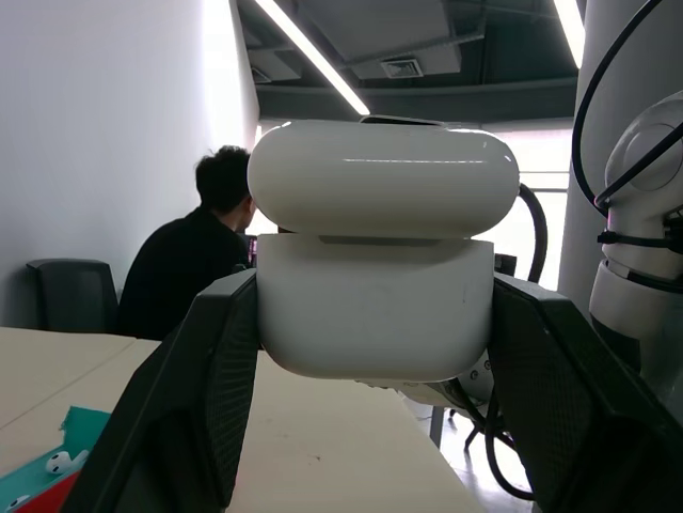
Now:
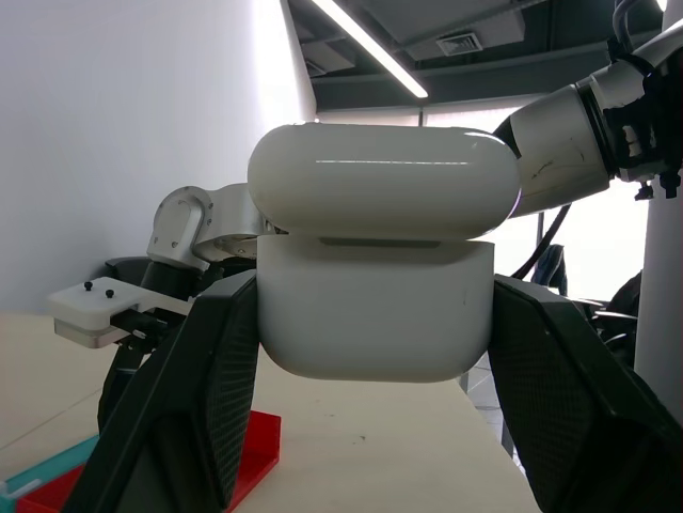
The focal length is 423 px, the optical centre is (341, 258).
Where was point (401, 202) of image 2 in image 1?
moved
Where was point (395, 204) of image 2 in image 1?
moved
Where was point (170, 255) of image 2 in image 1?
moved
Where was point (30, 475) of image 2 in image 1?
out of view
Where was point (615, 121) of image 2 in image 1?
moved
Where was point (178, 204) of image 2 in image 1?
moved
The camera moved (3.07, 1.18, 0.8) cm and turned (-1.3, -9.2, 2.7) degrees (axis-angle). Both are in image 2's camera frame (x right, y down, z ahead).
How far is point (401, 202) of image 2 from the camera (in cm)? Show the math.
Same point in image 1: it moved, so can't triangulate
Depth ~ 7.3 cm
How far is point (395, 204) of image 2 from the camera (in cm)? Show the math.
Same point in image 1: it moved, so can't triangulate
Depth ~ 7.3 cm
